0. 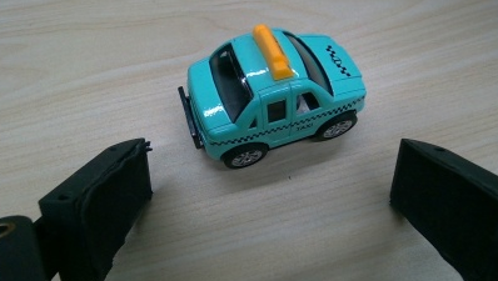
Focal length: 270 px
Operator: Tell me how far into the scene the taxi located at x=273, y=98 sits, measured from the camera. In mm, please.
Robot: 83 mm
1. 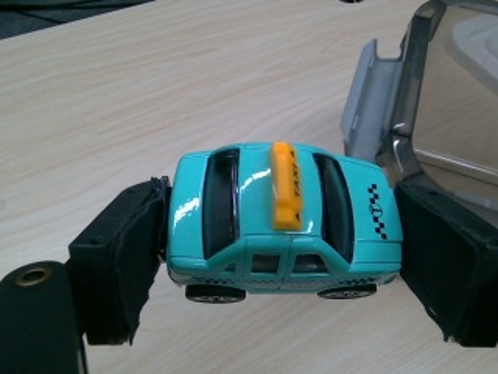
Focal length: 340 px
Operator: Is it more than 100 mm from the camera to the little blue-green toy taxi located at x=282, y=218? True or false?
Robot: false
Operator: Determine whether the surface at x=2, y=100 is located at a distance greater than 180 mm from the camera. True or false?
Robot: true
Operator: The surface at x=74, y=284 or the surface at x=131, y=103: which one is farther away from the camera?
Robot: the surface at x=131, y=103
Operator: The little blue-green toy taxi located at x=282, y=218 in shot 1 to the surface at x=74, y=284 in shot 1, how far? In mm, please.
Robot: 43 mm
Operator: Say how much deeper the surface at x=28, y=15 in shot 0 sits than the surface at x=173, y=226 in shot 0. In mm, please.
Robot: 50 mm
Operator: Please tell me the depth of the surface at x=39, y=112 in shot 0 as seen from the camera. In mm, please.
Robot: 118 mm
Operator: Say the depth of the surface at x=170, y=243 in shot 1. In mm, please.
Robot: 80 mm
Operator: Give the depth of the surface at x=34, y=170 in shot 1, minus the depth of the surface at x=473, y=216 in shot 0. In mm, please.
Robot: 231 mm
